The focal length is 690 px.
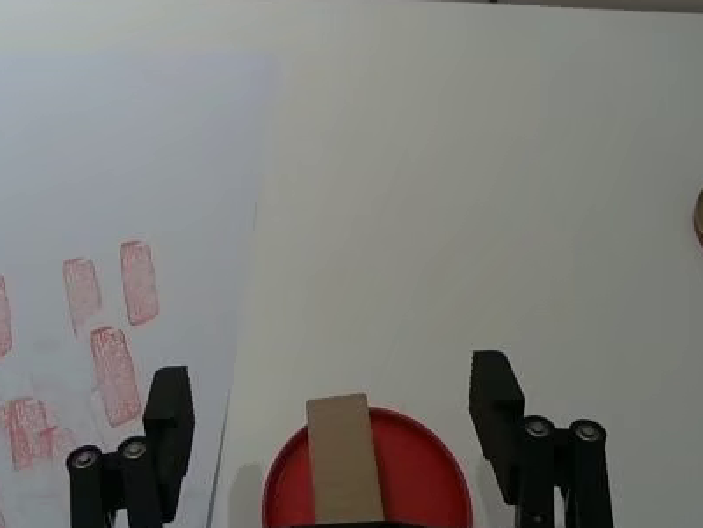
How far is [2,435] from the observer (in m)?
0.236

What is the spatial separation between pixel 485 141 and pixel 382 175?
5.4 centimetres

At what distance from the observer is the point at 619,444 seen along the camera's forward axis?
0.778 ft

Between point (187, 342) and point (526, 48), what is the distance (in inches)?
9.24

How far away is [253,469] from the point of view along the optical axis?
0.230 m

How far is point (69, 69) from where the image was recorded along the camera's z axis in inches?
13.95

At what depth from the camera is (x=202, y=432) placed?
9.35 inches

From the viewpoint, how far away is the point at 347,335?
262 mm

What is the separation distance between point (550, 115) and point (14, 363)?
10.21 inches

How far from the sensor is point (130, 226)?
29.3 centimetres

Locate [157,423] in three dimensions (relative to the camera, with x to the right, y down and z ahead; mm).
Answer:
(-44, 36, 158)

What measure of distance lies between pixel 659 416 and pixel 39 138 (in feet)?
0.953

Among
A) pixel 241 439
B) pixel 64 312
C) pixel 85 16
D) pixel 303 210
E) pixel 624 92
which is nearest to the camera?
pixel 241 439

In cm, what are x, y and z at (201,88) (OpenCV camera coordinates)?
(-7.7, -9.0, 34.5)

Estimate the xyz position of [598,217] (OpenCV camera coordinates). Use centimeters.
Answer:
(10.4, -2.0, 29.7)

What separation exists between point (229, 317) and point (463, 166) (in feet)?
0.415

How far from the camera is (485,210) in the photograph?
299 mm

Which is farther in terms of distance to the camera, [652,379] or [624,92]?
[624,92]

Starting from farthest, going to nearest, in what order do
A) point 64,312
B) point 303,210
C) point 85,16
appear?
point 85,16 → point 303,210 → point 64,312

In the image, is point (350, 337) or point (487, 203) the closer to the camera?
point (350, 337)

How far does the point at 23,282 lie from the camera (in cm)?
27.4

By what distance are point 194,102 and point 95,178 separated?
0.064 metres
